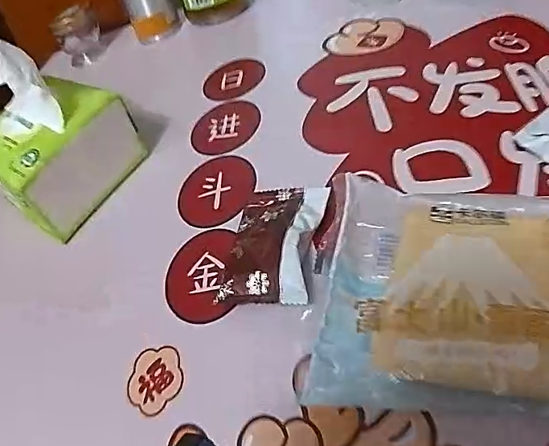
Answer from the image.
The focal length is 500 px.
Operator: Is the spot at (30, 206) nearer to the camera than the spot at (265, 64), or the other way round?
Robot: spot at (30, 206)
Operator: Is the spot at (513, 91) nearer to the camera than the spot at (283, 239), or the other way round?
Robot: spot at (283, 239)
Operator: Is the spot at (458, 188) nearer to the camera than the spot at (449, 231), or the other way round?
Robot: spot at (449, 231)
Operator: What's the range from the camera to the spot at (50, 312) (millimeters)? Digits only.
Robot: 307
Operator: What distance is there between the spot at (30, 206) and the spot at (449, 231) (millimeters)? Digits only.
Robot: 268
